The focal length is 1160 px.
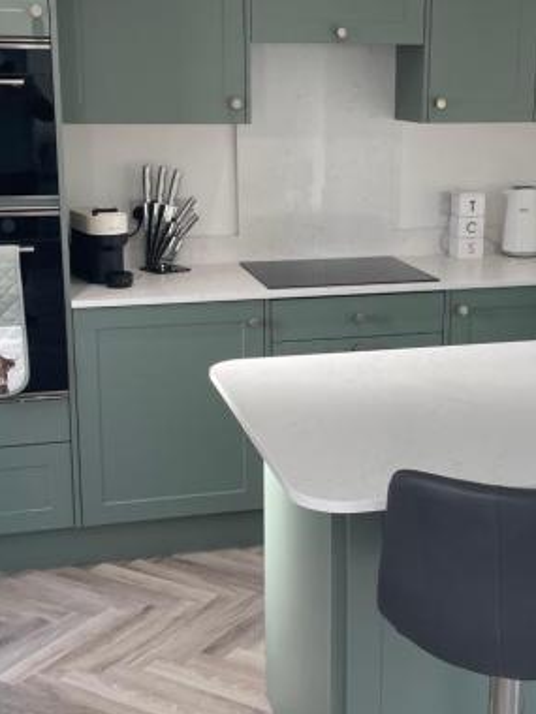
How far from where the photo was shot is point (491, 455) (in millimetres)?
2184

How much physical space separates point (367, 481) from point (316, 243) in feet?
8.52

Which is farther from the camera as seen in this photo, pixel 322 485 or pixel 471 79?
pixel 471 79

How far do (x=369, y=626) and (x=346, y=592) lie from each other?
95 mm

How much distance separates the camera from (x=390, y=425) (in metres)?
2.35

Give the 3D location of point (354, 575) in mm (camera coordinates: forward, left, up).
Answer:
(2326, -173, -436)

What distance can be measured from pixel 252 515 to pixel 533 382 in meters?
1.71

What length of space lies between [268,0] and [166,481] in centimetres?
167

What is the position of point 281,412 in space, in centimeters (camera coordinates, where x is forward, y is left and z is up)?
(243, -3, -12)

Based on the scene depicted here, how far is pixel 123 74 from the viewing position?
3.88 meters

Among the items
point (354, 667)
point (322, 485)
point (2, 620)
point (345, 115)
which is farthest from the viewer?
point (345, 115)

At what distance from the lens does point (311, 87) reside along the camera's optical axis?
14.4 ft

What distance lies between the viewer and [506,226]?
180 inches

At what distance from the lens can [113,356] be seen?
3.85 metres

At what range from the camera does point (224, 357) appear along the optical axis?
3.93 m

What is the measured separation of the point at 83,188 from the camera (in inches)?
168

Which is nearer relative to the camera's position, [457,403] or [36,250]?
[457,403]

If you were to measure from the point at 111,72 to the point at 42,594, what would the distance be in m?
1.72

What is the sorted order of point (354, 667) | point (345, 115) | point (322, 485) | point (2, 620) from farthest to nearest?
point (345, 115)
point (2, 620)
point (354, 667)
point (322, 485)

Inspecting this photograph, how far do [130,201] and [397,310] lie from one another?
1.08 meters

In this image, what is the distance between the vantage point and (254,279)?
13.5 ft

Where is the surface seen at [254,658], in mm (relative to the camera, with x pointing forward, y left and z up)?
(3376, 36, -867)
